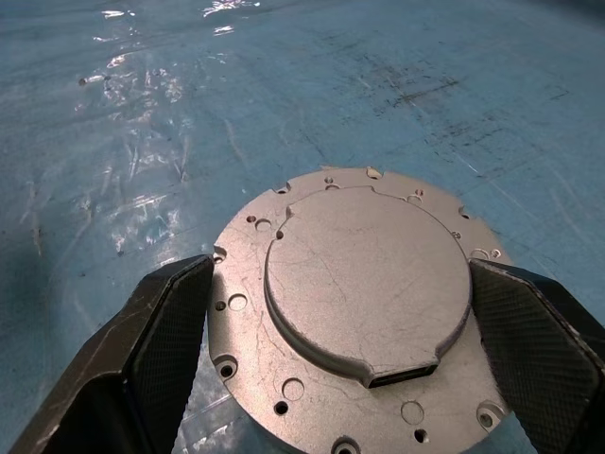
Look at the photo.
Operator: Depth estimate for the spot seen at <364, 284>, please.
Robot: 9.2 centimetres
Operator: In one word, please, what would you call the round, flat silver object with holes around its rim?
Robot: Disc
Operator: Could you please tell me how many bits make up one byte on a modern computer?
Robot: Eight bits
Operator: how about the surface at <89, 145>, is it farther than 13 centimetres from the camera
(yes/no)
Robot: yes
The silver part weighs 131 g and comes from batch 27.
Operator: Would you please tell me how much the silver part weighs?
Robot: 131 g
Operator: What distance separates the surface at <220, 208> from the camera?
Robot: 18.1 centimetres
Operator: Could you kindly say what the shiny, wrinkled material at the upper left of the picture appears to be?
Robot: It appears to be a thin plastic sheet over a blue surface.
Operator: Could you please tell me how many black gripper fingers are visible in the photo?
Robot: There are two black gripper fingers visible.
